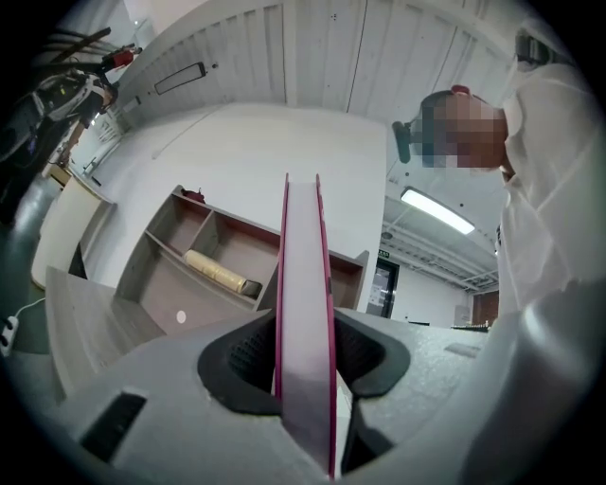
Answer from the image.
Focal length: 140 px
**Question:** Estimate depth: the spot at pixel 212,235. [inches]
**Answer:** ~20.9 in

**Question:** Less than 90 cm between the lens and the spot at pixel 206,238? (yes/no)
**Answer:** yes

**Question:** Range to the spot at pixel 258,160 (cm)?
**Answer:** ~80.9 cm

